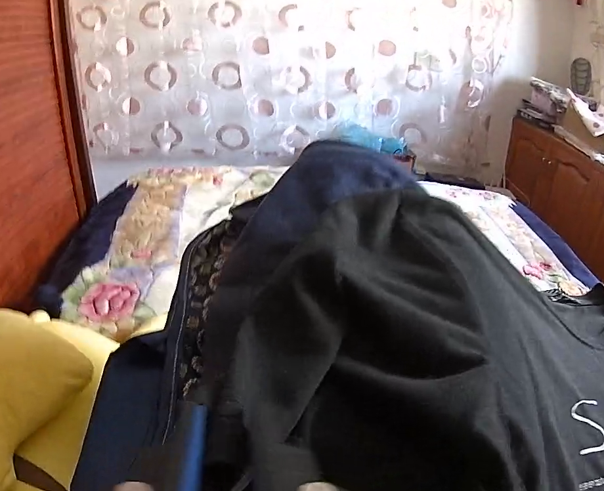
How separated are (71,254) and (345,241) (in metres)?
0.740

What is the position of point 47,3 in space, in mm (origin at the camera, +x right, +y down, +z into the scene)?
(-549, -618, 698)

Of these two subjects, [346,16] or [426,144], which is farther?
[426,144]

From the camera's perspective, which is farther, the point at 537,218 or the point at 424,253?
the point at 537,218

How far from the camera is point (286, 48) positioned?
168.9cm

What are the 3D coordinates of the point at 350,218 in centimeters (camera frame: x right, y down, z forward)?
(2.7, -1.5, 22.3)

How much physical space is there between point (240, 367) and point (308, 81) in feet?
6.003

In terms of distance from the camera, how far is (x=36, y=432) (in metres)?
0.264

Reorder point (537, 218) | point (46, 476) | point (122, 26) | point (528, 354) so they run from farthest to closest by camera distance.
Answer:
point (122, 26)
point (537, 218)
point (46, 476)
point (528, 354)

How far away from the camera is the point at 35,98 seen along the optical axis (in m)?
0.710

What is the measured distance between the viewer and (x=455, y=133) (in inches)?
75.72

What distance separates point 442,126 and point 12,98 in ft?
6.003

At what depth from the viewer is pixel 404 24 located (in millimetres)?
1668

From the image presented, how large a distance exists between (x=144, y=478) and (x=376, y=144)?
6.180ft

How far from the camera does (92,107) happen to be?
1658 millimetres

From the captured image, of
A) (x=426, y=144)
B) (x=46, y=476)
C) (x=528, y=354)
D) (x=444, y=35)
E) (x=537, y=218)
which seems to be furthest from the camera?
(x=426, y=144)

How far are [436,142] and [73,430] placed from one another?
2008 millimetres

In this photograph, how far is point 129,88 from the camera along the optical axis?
5.425ft

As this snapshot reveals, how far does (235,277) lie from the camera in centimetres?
19.8

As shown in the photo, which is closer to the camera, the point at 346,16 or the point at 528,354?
the point at 528,354

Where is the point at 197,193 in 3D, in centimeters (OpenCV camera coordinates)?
(-28.0, -14.8, 108.2)

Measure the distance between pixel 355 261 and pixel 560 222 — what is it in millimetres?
1893

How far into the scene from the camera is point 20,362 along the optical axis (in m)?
0.278
